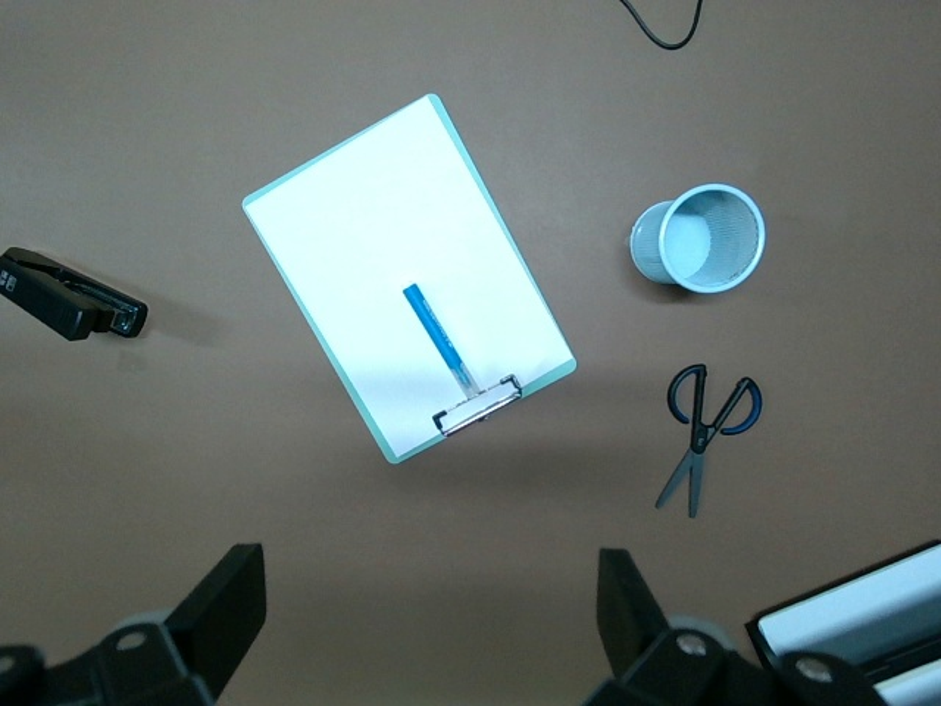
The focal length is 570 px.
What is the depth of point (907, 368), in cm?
58.1
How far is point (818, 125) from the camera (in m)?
0.55
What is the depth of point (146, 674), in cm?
9.7
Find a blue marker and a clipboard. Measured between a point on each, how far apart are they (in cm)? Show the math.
Blue marker: at (413, 293), depth ≈ 56.5 cm
Clipboard: at (390, 212), depth ≈ 56.3 cm
Difference in the image plane ≈ 8.3 cm
Depth difference = 56.5 - 56.3 = 0.2 cm
Total distance = √(difference in the image plane² + depth difference²) = √(8.3² + 0.2²) = 8.3 cm
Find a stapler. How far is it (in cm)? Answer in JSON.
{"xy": [66, 300], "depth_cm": 49.4}
